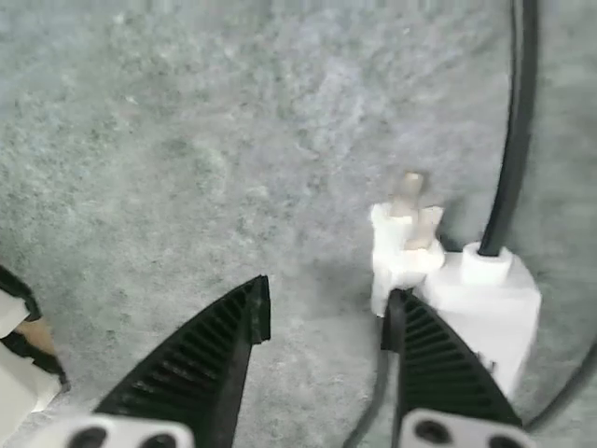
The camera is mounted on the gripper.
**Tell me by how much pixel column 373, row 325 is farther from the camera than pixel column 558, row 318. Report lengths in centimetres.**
2.0

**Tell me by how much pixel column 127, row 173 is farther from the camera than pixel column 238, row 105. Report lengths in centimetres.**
2.2

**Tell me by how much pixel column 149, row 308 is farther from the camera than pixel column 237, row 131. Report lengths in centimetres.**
5.3

